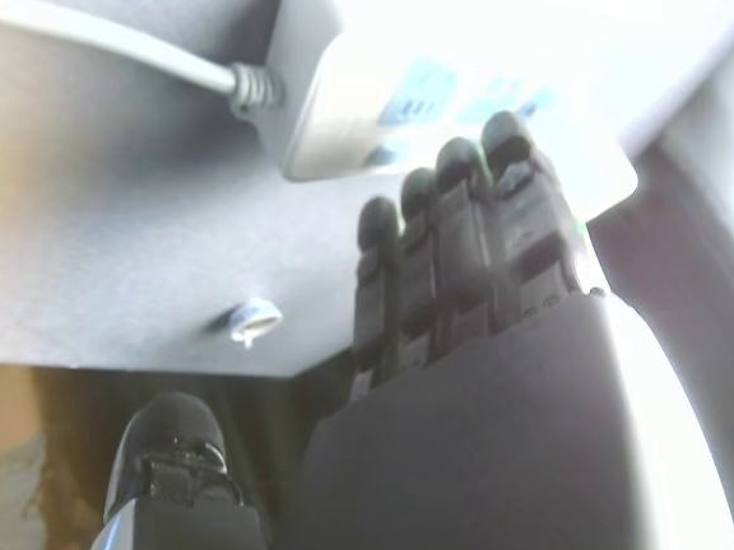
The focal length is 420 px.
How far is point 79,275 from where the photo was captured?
21.9 centimetres

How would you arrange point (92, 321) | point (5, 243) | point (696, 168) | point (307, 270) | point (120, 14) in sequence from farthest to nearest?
1. point (696, 168)
2. point (307, 270)
3. point (92, 321)
4. point (5, 243)
5. point (120, 14)

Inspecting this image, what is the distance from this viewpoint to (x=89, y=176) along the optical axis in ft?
0.554

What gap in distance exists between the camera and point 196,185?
202 mm

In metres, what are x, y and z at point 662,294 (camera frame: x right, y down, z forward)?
(0.453, 0.030, 0.608)

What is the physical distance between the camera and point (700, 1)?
29.5 centimetres

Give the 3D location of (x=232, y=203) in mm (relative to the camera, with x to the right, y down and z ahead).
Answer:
(-69, -37, 228)

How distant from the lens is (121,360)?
0.335 metres

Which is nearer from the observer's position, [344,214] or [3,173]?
[3,173]

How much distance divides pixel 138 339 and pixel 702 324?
69.6 cm

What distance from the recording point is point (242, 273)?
0.305 meters

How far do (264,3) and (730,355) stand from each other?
0.691 metres

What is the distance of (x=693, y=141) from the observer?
506 millimetres

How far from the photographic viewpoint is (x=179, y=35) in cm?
13.8

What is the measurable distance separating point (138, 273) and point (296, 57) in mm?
163

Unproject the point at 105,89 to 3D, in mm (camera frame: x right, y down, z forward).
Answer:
(-82, -58, 142)

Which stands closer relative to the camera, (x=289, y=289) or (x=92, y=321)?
(x=92, y=321)

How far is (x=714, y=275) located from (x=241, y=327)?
0.635 metres

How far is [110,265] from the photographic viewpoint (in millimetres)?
225

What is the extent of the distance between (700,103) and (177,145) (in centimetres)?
58.2

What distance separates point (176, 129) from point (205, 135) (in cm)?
1.2

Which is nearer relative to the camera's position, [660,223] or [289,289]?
[289,289]

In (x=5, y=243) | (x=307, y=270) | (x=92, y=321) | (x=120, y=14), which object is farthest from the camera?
(x=307, y=270)
